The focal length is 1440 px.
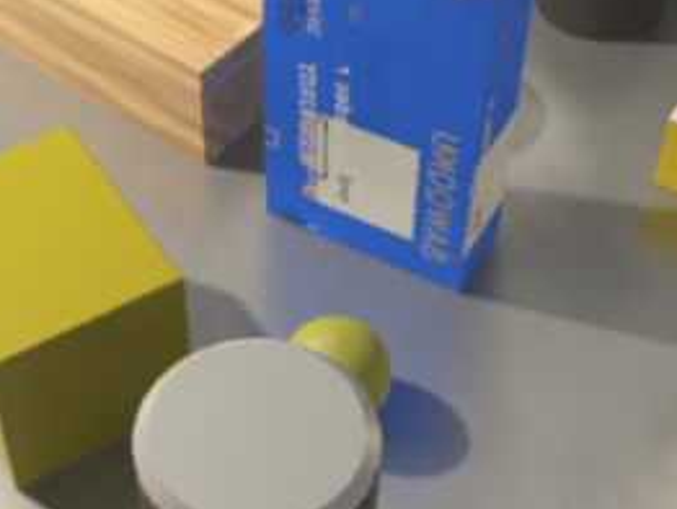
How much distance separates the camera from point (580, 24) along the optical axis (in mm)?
671

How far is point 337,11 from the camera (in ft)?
1.64

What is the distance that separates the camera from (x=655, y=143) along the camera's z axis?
0.63 meters

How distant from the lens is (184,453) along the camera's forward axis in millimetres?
376

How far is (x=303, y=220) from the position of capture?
1.937 ft

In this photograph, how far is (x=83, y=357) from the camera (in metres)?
0.48

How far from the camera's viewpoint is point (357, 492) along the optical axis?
37.3cm

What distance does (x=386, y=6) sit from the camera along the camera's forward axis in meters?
0.49

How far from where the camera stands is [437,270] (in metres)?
0.57
